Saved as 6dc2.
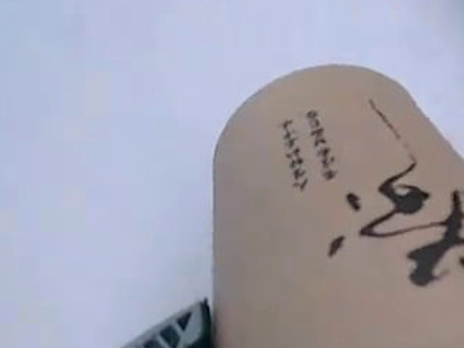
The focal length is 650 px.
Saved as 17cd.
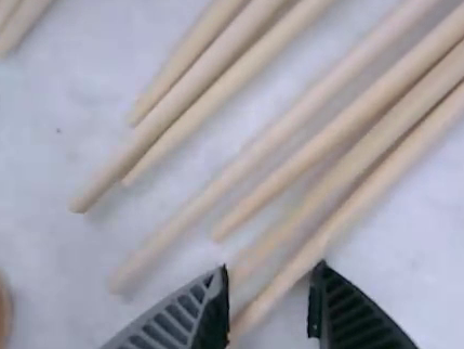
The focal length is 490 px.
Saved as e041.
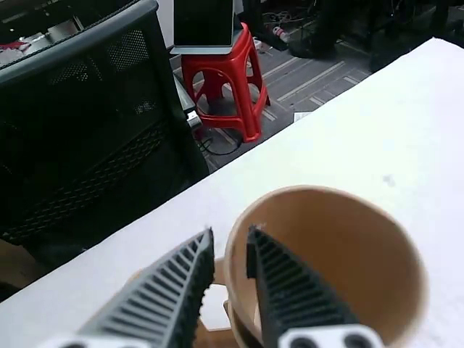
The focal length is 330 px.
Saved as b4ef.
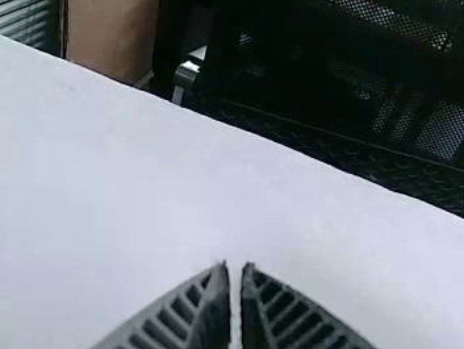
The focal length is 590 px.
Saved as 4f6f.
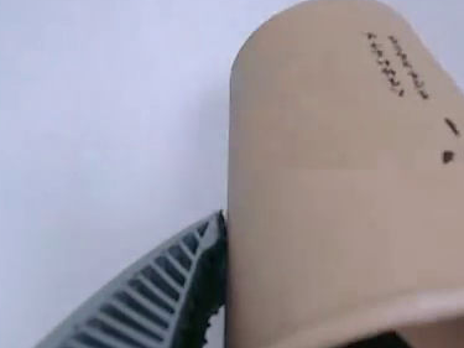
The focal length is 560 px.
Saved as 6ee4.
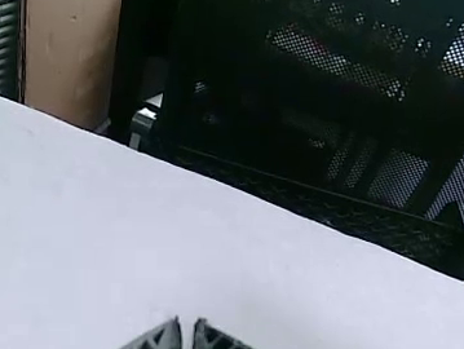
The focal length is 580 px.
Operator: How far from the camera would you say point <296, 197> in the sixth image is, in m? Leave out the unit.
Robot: 0.671
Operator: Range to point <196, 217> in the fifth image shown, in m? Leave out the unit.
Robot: 0.216
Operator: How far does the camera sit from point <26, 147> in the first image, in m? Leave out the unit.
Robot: 0.301
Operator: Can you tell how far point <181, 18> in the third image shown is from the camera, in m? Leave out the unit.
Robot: 1.278
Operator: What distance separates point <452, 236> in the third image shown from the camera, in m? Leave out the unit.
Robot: 0.349
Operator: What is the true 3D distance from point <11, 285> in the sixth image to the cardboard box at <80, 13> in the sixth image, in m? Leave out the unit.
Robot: 0.912
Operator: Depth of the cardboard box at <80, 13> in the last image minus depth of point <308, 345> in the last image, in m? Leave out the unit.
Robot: 0.788
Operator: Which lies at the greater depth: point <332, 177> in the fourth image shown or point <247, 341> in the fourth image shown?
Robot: point <332, 177> in the fourth image shown
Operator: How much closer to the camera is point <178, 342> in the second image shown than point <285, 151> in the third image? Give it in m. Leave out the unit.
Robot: 0.371
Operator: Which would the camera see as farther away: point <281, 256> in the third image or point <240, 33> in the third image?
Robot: point <240, 33> in the third image
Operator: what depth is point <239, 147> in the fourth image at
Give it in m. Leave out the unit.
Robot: 0.400
